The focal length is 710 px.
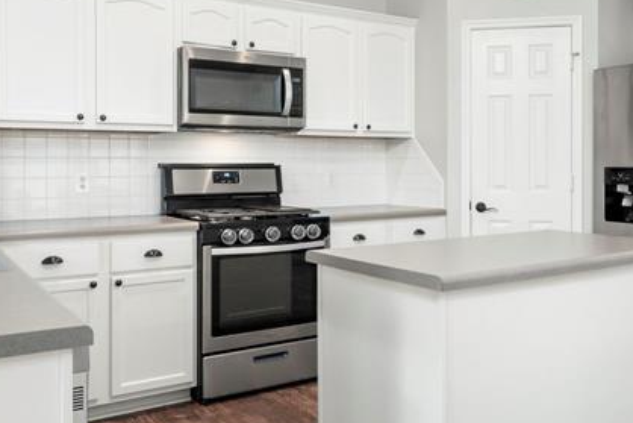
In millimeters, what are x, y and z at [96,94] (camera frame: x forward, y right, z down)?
(3462, -1084, -580)

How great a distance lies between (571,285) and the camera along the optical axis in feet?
6.96

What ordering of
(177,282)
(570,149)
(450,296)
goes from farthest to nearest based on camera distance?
(570,149) > (177,282) > (450,296)

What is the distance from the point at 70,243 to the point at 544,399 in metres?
2.10

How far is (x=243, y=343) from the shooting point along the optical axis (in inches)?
141

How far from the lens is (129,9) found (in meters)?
3.52

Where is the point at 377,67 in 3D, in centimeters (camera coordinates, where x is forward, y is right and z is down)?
(444, 39, -92)

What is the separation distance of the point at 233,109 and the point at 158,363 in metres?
1.37

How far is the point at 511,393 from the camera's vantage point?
1.98 m

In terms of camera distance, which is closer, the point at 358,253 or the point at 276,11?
the point at 358,253

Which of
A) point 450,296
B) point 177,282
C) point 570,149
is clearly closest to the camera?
point 450,296

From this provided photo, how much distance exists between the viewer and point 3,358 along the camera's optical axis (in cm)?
112

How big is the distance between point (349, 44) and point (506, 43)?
96cm

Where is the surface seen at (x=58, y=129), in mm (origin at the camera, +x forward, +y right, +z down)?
(3462, -1267, -408)

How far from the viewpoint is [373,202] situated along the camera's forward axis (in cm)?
483

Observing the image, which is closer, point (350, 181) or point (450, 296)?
point (450, 296)

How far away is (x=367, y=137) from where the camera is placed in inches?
182

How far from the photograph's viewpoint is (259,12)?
3.93 m

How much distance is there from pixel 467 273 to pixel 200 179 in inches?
94.6

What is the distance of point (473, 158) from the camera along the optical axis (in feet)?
14.2

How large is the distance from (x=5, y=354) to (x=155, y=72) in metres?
2.70

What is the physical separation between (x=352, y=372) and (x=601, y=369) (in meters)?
0.79

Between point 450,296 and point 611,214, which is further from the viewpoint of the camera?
point 611,214
